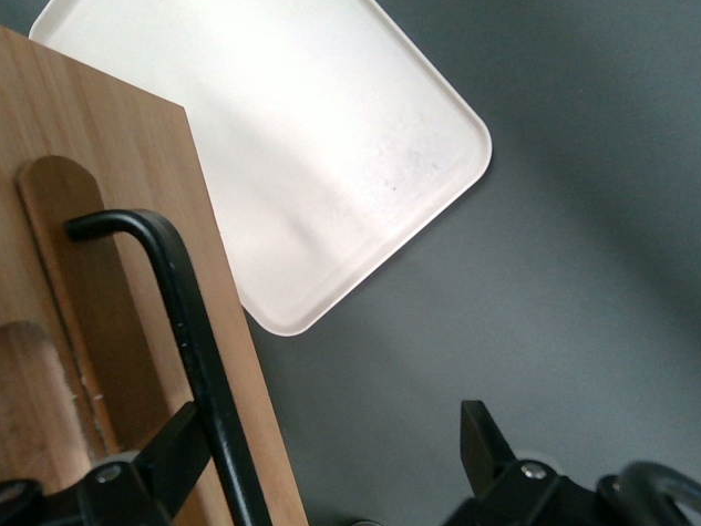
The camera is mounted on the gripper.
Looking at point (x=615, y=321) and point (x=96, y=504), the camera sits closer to point (x=96, y=504).
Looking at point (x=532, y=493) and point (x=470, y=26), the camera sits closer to point (x=532, y=493).
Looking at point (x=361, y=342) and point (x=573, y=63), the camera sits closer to point (x=573, y=63).
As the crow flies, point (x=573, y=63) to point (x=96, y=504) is 40 centimetres.
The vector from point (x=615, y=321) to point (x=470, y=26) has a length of 28 centimetres.
